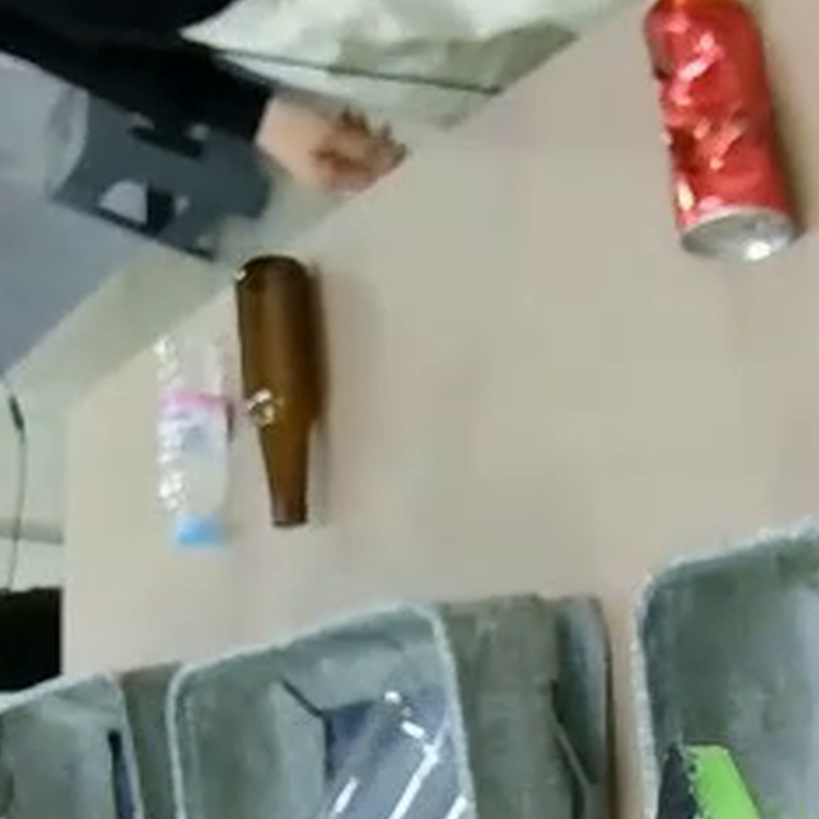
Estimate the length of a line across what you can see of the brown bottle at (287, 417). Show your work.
True span ≈ 19.0 cm
Opposite edges: (272, 255), (297, 524)
Span in the image = √((297 - 272)² + (524 - 255)²) = 270 px
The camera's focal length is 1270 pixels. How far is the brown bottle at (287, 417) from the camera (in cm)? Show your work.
Distance = focal length × true span / span in the image = 1270 × 19.0 / 270 = 89.4 cm
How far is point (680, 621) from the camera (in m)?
0.469
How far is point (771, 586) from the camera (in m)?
0.481
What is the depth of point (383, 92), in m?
0.906
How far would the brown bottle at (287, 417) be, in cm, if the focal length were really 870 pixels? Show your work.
Distance = focal length × true span / span in the image = 870 × 19.0 / 270 = 61.2 cm
